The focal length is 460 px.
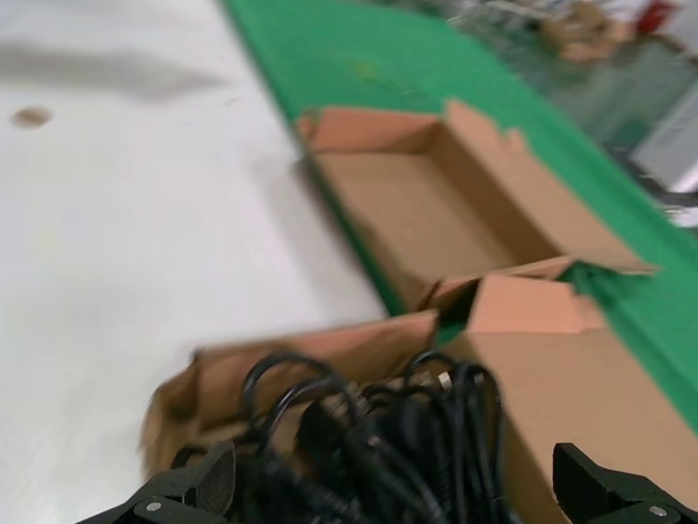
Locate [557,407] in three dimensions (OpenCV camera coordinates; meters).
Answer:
(0.163, 0.114, 0.348)

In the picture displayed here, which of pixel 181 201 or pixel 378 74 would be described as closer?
pixel 181 201

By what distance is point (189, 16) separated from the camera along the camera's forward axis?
66.0cm

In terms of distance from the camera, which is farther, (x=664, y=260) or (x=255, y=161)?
(x=664, y=260)

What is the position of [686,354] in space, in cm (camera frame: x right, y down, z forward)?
(36.7, 10.0, 47.9)

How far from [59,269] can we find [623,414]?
1.524 feet

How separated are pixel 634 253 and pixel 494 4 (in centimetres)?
505.0

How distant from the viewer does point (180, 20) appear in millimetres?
645

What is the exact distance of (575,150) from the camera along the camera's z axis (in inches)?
30.88

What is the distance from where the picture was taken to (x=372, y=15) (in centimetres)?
90.2

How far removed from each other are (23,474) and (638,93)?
17.263 feet

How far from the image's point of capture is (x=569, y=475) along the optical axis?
129mm

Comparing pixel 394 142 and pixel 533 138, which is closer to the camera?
pixel 394 142

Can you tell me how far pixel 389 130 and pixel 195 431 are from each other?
1.302 ft

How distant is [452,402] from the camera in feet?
0.951

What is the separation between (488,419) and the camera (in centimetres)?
30.2

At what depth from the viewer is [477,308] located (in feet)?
1.185
